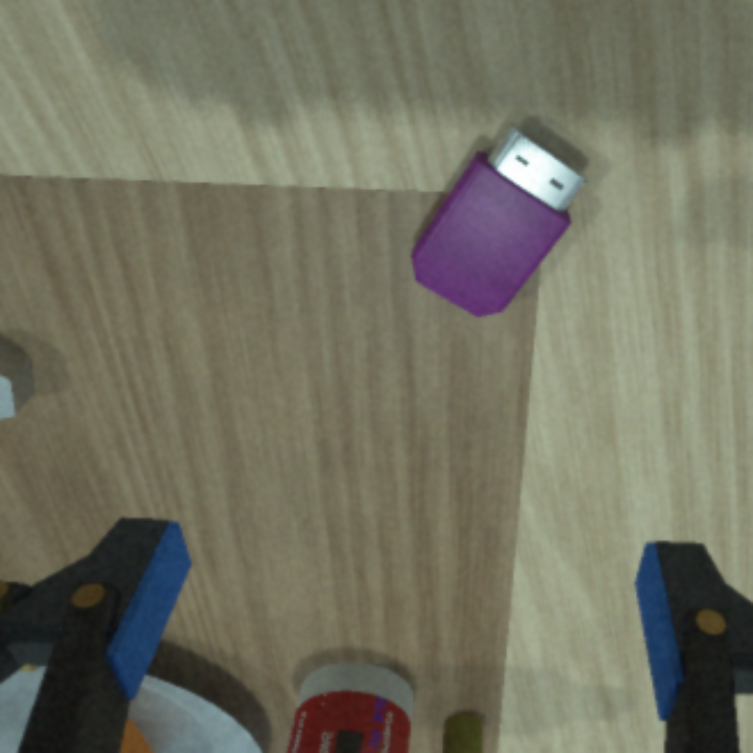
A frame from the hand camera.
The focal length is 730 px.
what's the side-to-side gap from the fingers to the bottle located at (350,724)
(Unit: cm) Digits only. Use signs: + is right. -4.9
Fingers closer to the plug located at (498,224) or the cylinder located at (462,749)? plug
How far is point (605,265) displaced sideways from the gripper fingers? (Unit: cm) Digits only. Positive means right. 4.9
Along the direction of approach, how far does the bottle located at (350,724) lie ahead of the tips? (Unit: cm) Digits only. 7.8
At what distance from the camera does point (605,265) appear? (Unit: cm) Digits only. 22.7
